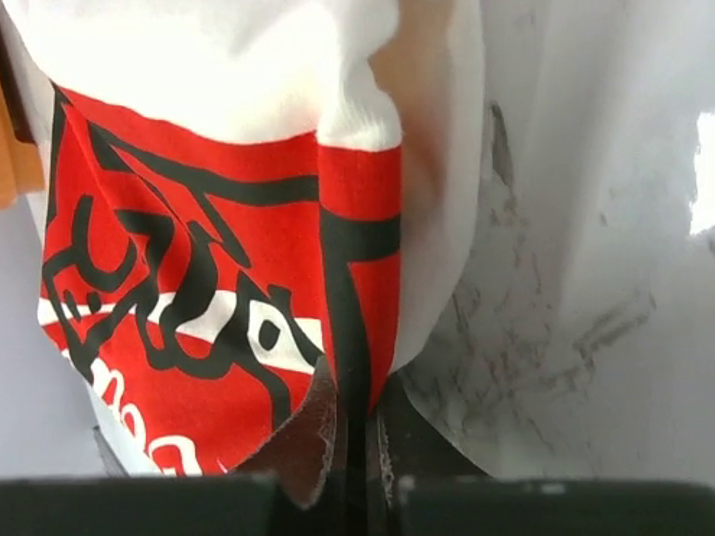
- the surface at 608,360 camera range (inches): 3.9
- est. distance the surface at 608,360 to the surface at 363,256 (inches): 1.9
- distance between the surface at 35,399 and the surface at 683,146 (inches): 33.9
- the surface at 293,163 ↔ the surface at 525,202 distance (inches): 2.1
- measured depth of the surface at 293,163 (inches): 5.1
- distance from camera to the surface at 35,399 (inches): 30.1
- distance from camera to the surface at 363,256 (inches): 4.0
